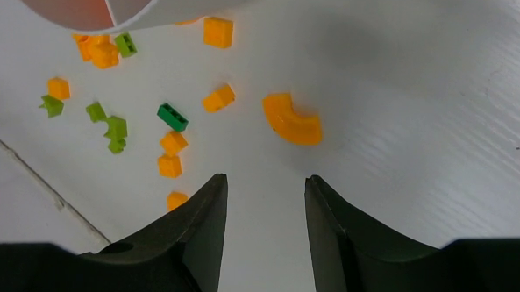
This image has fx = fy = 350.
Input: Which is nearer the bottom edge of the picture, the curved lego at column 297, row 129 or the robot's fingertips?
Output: The robot's fingertips
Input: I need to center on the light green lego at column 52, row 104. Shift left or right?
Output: left
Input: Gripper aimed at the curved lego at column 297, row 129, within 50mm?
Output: Yes
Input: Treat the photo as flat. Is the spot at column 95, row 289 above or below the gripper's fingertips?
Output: Below
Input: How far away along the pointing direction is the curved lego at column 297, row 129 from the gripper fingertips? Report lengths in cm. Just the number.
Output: 6.0
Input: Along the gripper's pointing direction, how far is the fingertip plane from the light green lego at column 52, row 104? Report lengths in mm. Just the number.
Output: 151
